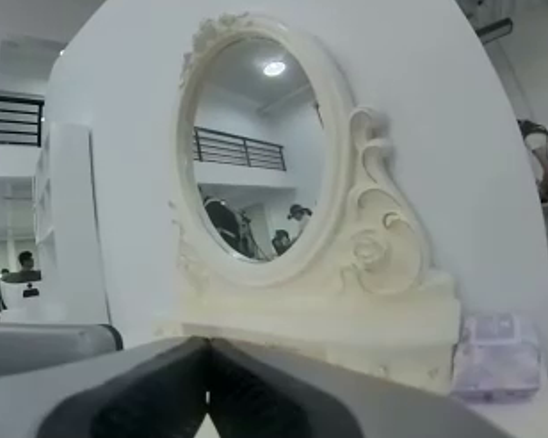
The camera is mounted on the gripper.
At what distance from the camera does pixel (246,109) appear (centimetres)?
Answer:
64.5
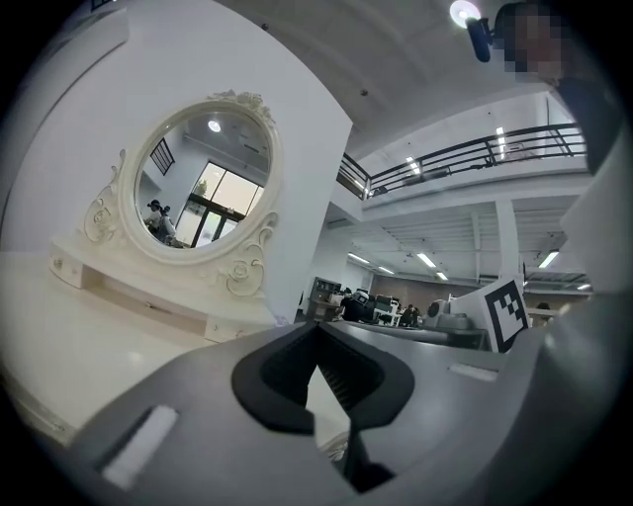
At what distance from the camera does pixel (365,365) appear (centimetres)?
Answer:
6.0
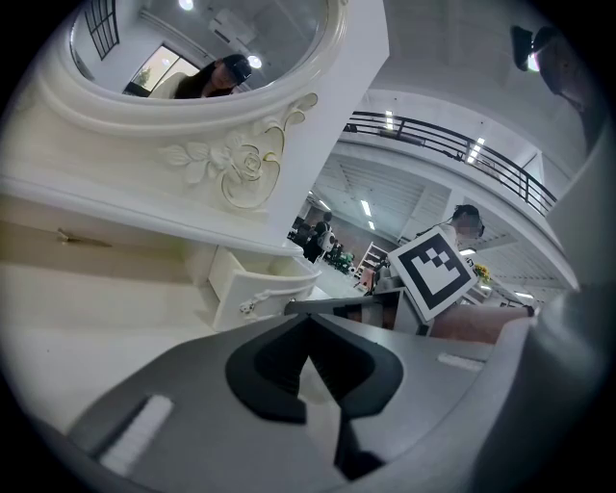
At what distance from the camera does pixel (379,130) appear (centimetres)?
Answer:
236.7
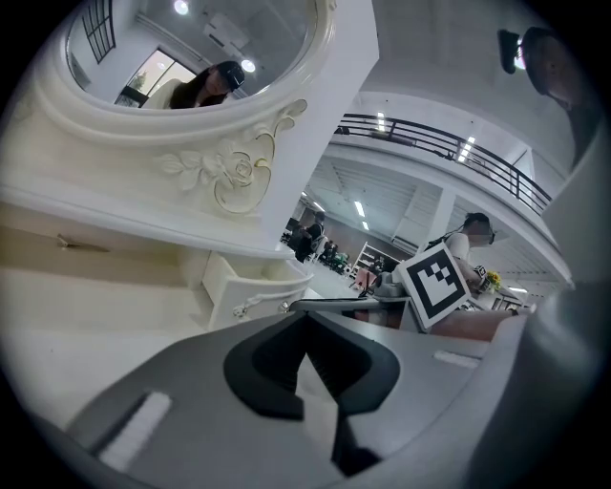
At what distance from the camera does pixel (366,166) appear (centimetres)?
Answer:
233.9
